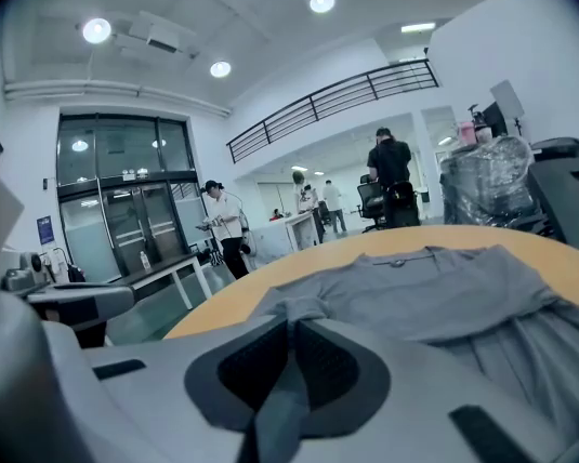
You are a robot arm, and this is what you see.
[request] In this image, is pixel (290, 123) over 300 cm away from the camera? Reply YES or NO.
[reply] YES
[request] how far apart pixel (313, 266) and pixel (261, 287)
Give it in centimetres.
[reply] ~17.0 cm
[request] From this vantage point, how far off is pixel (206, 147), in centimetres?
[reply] Looks like 437.3 cm.
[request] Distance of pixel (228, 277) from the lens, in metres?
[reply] Estimated at 2.981 m.
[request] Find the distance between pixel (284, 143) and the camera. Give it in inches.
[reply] I'd estimate 163.3 in.
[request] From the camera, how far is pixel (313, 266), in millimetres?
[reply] Maybe 495 mm.
